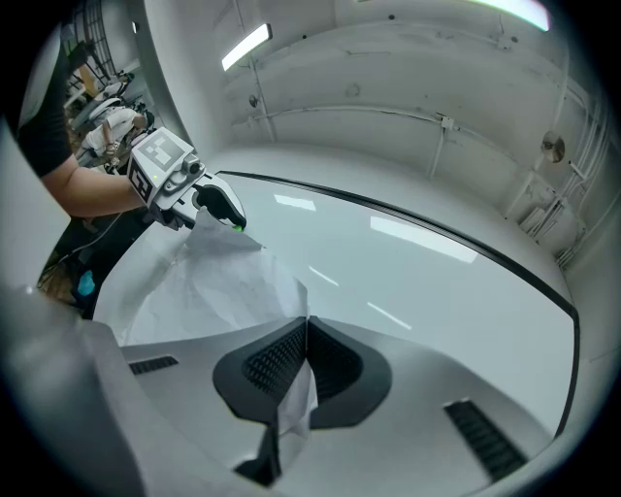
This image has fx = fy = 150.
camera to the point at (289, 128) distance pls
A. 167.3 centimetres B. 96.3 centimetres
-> A
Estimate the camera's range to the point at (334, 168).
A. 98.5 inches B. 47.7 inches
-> B
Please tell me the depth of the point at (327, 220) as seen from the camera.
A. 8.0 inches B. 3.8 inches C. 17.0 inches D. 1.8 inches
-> A
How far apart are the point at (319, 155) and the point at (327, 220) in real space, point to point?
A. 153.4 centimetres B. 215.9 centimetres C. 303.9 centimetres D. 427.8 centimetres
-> A
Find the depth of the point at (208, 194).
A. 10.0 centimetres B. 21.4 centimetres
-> B
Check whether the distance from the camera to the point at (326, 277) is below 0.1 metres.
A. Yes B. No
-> B
